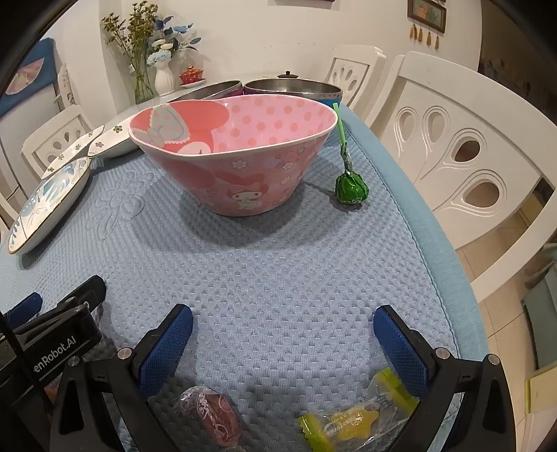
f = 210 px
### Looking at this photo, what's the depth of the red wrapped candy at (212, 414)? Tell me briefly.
Around 6.5 centimeters.

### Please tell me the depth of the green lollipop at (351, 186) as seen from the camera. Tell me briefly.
About 13.8 centimeters.

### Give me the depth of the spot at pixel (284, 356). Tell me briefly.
8.5 centimeters or so.

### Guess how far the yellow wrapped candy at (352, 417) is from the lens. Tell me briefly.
6.4 centimeters from the camera.

